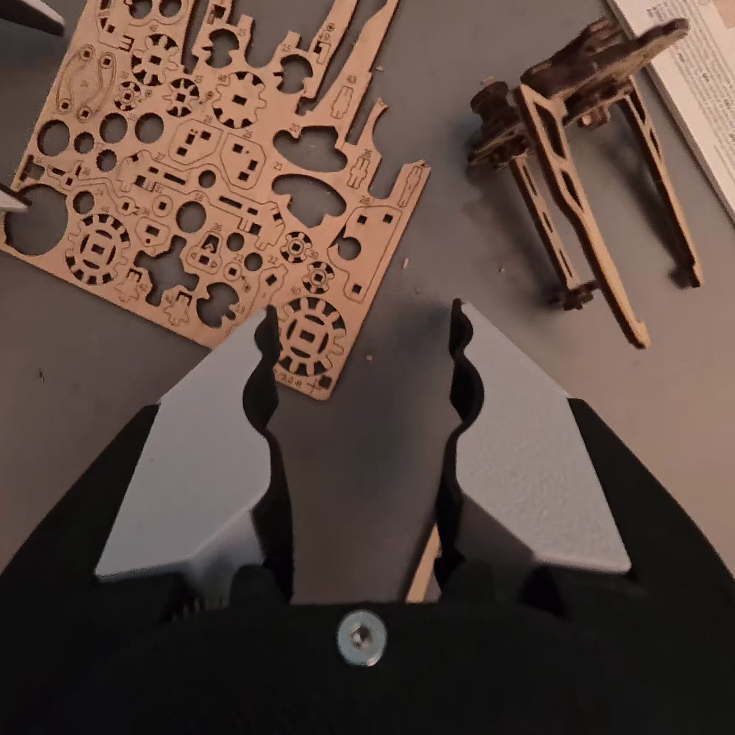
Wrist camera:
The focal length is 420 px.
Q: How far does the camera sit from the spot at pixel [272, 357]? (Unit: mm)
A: The distance from the camera to the spot at pixel [272, 357] is 124 millimeters.
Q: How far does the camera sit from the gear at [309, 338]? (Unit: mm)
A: The distance from the camera to the gear at [309, 338] is 167 millimeters.
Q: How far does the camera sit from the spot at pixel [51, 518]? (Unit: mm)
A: The distance from the camera to the spot at pixel [51, 518] is 70 millimeters.
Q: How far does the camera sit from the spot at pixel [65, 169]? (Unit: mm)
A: The distance from the camera to the spot at pixel [65, 169] is 177 millimeters.
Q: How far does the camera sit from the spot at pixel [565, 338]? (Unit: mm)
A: The distance from the camera to the spot at pixel [565, 338] is 154 millimeters.
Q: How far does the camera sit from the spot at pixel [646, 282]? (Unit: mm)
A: The distance from the camera to the spot at pixel [646, 282] is 150 millimeters.
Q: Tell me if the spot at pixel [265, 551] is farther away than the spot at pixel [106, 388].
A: Nope.
